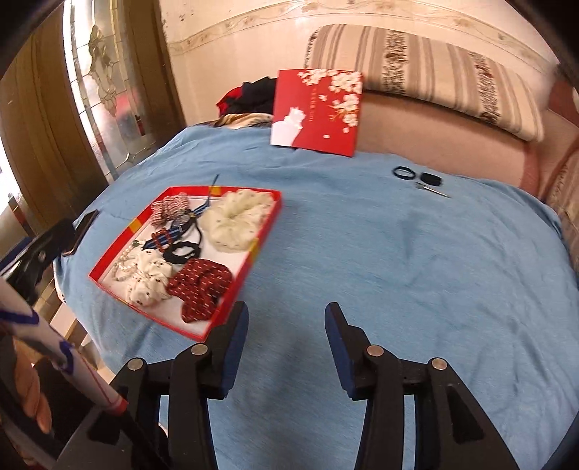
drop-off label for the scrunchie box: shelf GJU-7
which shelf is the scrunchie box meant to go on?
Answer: it goes on shelf GJU-7.
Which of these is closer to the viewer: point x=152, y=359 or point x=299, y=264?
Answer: Point x=152, y=359 is nearer the lens.
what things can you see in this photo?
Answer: there's a bed with a blue cover, an open red box of scrunchies and hair bits, a red floral lid, a striped pillow, a few small black items and some black gripper fingers.
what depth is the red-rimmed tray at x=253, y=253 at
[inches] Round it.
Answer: The camera is 12 inches from the red-rimmed tray at x=253, y=253.
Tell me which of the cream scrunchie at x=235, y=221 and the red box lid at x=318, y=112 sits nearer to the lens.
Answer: The cream scrunchie sits closer.
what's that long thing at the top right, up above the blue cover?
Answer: it's a striped pillow or bolster in beige and brown.
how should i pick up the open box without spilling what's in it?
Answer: hold it by opposite sides and keep it level as you lift, since the top is open and the bits inside are loose.
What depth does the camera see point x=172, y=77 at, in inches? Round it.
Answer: Maybe 33 inches.
